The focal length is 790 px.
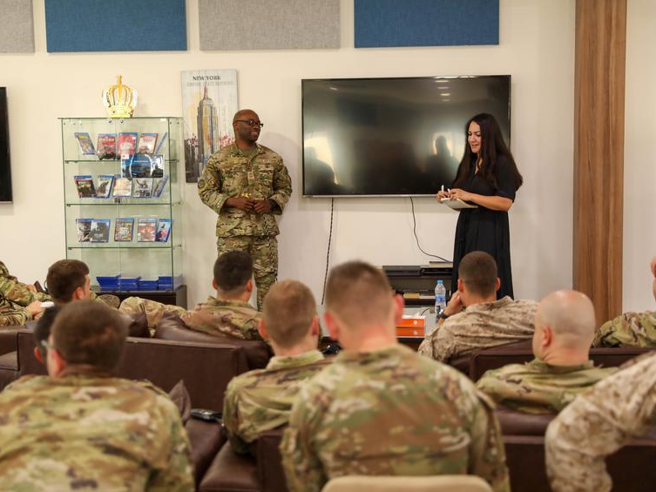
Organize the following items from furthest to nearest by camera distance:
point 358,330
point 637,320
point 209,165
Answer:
point 209,165, point 637,320, point 358,330

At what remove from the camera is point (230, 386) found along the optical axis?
219 centimetres

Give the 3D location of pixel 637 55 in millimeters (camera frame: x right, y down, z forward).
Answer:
(2325, -1435, 5983)

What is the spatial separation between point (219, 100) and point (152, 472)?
4.75m

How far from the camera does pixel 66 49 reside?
6.19 meters

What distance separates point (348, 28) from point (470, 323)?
12.1ft

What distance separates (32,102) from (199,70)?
1389 millimetres

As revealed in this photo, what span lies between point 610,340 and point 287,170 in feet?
11.1

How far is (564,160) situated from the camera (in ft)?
20.1

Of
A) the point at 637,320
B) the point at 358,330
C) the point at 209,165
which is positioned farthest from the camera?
the point at 209,165

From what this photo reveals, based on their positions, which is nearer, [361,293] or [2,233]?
[361,293]

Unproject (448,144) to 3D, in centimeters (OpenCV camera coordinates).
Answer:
(93, -79, 614)

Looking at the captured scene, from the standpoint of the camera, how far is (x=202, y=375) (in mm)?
2874

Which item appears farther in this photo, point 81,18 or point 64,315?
point 81,18

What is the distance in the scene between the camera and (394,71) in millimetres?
6139

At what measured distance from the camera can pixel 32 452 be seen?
1.62 m

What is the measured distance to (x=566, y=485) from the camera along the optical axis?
66.5 inches

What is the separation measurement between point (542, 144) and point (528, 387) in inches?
169

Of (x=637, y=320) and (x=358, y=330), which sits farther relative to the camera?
(x=637, y=320)

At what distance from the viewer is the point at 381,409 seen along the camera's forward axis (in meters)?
1.60

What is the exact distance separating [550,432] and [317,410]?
518mm

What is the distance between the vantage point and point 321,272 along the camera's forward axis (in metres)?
6.32

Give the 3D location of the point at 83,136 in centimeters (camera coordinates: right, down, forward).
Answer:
(-191, -86, 607)
